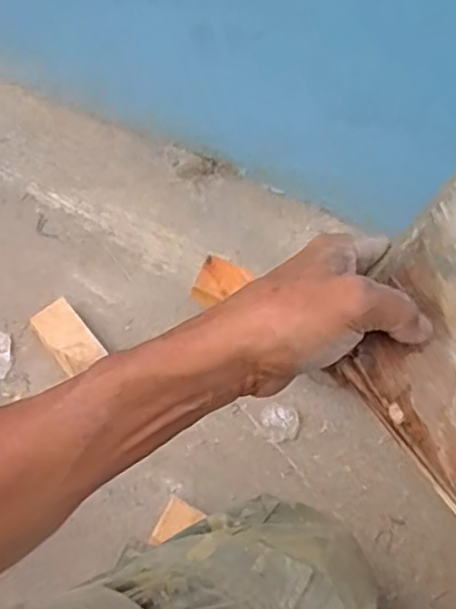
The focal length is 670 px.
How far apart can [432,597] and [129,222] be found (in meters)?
0.639

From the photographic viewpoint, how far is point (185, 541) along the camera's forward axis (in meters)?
0.609

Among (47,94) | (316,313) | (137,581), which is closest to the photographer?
(316,313)

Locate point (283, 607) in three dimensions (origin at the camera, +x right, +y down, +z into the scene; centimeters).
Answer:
(4.5, 25.0, 55.5)

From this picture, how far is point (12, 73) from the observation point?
1.099m

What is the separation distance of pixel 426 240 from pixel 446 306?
39mm

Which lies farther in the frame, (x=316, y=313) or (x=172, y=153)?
(x=172, y=153)

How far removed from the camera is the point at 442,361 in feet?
1.239

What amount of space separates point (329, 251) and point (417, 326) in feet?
0.193

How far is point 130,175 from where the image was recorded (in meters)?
1.038

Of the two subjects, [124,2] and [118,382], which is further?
[124,2]

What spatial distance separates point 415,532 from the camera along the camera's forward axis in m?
0.836

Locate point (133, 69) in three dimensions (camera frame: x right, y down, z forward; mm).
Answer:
(-143, -355, 1012)

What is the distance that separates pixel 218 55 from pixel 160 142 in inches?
6.79

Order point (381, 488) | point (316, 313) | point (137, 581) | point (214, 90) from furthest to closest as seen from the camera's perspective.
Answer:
point (214, 90) > point (381, 488) > point (137, 581) > point (316, 313)

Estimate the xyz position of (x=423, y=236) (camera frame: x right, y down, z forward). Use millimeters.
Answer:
(109, -38, 386)

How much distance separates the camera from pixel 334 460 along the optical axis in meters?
0.871

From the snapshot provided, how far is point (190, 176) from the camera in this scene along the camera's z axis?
1.045 meters

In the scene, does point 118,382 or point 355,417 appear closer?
point 118,382

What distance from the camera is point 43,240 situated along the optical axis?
978mm

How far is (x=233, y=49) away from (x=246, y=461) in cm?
56.3

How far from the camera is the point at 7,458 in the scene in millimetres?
322

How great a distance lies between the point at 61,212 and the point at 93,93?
0.220m
